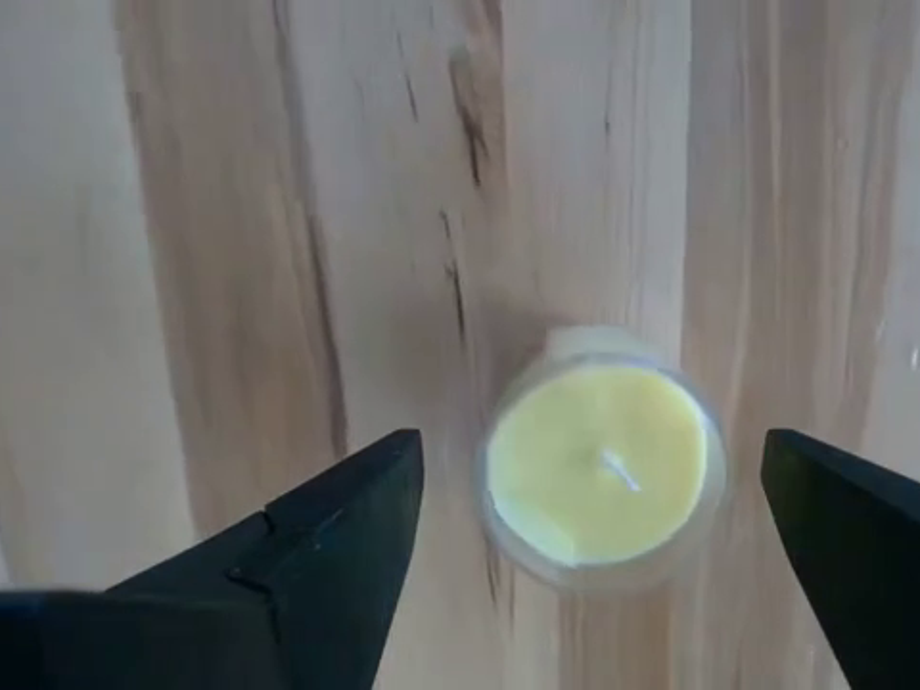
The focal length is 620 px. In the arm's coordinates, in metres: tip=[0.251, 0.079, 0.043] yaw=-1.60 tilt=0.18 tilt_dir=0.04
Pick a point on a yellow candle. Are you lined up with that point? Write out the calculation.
Yellow candle: at (600, 457)
Where the gripper would land: (599, 420)
Error right in the picture: about 0.001 m
Error up in the picture: about -0.008 m
Picture right, in the arm's axes = (cos(yaw), sin(yaw)) = (cos(-1.60), sin(-1.60)) = (-0.029, -1.000)
Picture up, in the arm's axes = (-sin(yaw), cos(yaw)) = (1.000, -0.029)
Move = error right * picture right + error up * picture up = 0.001 * (-0.029, -1.000) + (-0.008) * (1.000, -0.029) = (-0.008, -0.001) m
New position = tip + move = (0.251, 0.079) + (-0.008, -0.001) = (0.243, 0.078) m
Distance to move = sqrt((-0.008)^2 + (-0.001)^2) = 0.008 m
Lined up (within 0.02 m)? 0.008 < 0.02, so yes
